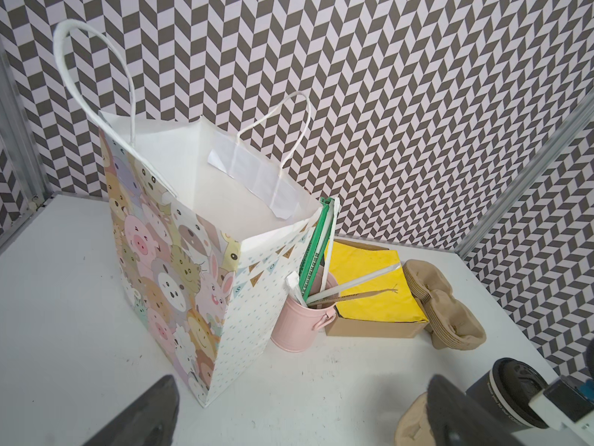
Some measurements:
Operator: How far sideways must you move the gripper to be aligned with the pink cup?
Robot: 0.4 inches right
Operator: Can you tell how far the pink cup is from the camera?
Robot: ~15.0 inches
